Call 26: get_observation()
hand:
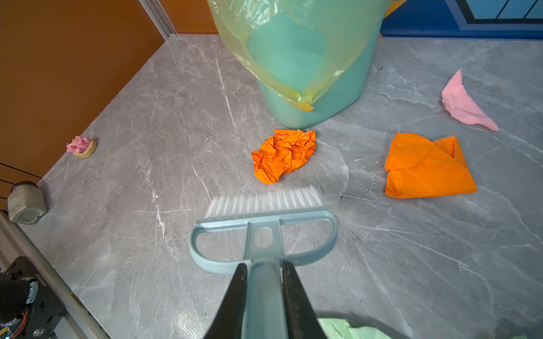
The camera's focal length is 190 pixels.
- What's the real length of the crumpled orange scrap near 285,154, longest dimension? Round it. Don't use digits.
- twelve centimetres
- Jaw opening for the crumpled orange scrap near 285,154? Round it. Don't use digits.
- eight centimetres
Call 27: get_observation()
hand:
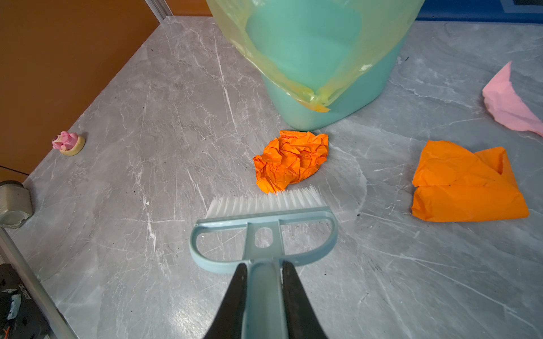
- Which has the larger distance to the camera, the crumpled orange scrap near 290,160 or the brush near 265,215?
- the crumpled orange scrap
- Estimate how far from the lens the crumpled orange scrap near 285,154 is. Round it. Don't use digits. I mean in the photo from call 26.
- thirty-four centimetres
